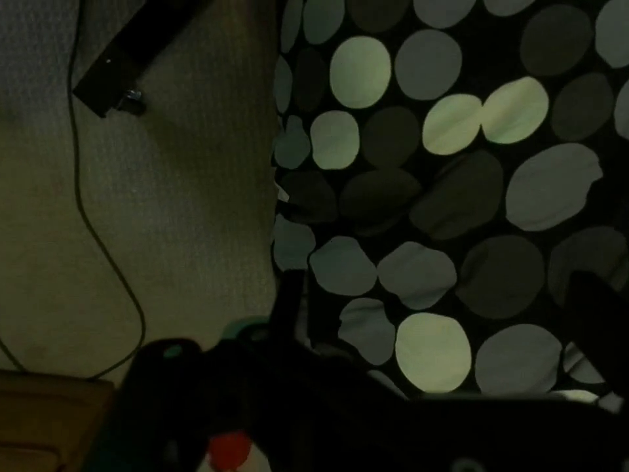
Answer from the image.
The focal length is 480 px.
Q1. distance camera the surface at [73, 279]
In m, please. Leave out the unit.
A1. 1.208

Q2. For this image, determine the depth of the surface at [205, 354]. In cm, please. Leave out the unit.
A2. 11.4

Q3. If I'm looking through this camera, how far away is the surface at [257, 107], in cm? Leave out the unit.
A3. 111.6

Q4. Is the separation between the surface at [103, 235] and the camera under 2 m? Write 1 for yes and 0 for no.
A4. 1

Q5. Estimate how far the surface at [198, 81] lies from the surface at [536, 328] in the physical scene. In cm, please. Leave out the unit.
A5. 91.8

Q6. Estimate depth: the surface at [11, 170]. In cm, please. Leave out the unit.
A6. 113.8

